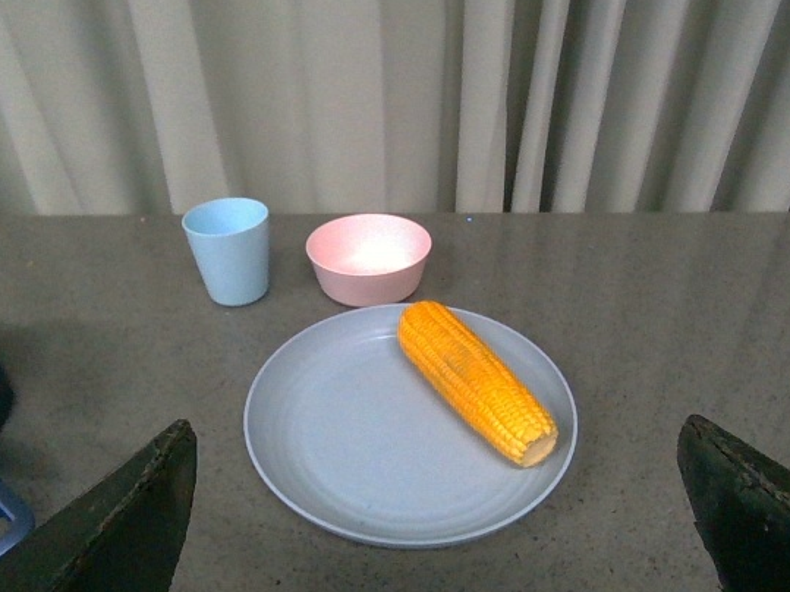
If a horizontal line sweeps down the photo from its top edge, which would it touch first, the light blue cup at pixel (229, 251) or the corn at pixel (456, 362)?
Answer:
the light blue cup
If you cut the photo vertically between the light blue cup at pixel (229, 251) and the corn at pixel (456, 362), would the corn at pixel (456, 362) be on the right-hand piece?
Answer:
yes
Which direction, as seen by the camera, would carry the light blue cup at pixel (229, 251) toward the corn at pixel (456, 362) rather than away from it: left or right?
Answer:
right
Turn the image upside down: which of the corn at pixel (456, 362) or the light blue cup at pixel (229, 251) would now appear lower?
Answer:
the light blue cup
